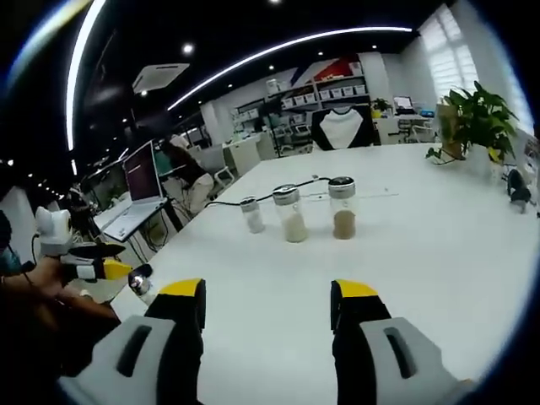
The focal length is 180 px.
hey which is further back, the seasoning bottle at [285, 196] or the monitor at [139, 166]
the monitor
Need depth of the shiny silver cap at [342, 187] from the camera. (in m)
0.312 metres
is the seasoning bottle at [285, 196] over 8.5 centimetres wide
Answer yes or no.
no
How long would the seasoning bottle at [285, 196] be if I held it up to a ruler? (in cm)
13.2 centimetres
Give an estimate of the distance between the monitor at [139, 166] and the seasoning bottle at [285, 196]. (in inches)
27.0 inches
